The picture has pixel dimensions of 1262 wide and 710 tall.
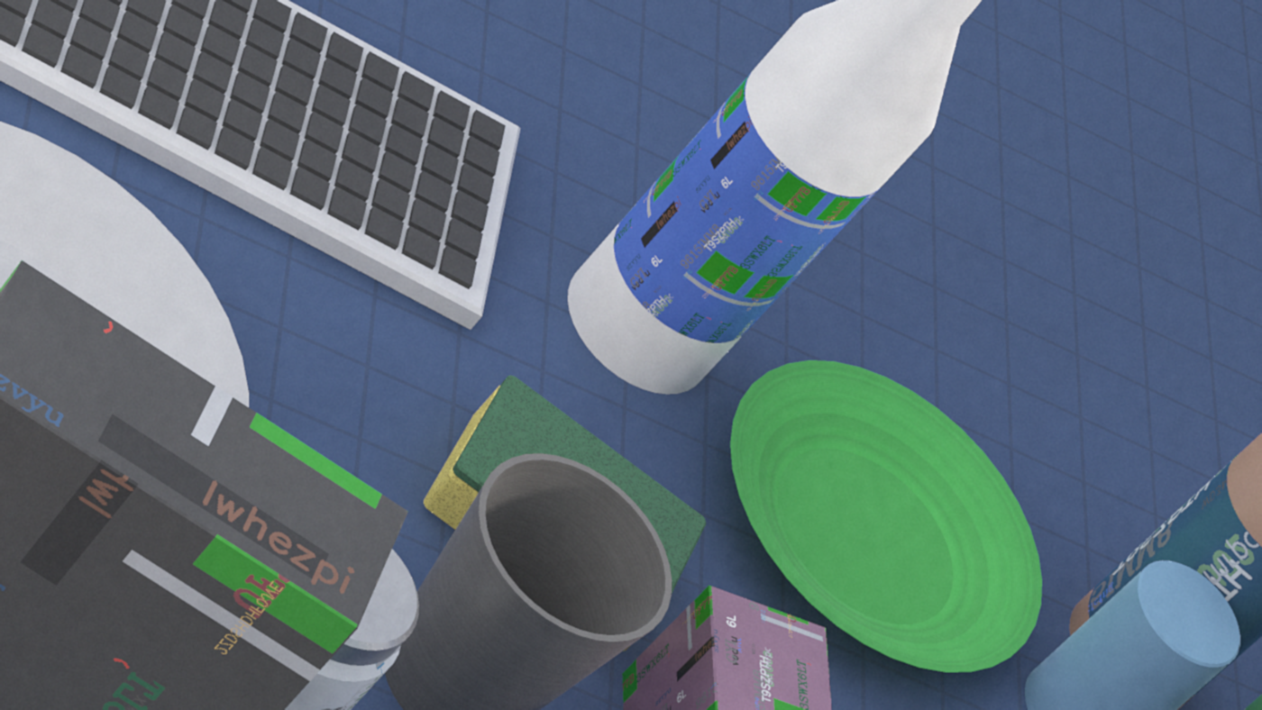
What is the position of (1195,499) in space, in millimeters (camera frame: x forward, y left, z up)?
(2017, -258, -66)

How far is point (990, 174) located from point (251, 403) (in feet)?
1.754

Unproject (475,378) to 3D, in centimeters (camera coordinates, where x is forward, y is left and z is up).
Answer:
(194.9, 6.9, -1.1)

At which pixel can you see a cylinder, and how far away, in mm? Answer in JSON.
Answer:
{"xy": [1141, 647], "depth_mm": 1964}

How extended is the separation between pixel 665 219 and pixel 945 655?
0.233 m

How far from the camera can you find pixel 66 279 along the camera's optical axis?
1.841m

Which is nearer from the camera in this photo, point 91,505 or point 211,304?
point 91,505

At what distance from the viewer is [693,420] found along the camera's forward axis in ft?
6.604

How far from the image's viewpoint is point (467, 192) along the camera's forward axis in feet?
6.554

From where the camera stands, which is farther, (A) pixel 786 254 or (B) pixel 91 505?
(A) pixel 786 254

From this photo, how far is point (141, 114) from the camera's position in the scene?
1912 millimetres

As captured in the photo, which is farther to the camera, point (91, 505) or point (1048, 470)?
point (1048, 470)

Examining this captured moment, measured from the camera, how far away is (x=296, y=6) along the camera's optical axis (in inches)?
79.25

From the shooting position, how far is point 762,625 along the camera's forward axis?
1.844m

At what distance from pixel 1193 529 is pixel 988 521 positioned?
0.343 ft

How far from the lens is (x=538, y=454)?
178.5 cm

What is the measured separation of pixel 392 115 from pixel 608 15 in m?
0.194

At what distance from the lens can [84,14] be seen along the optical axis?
192.7 centimetres
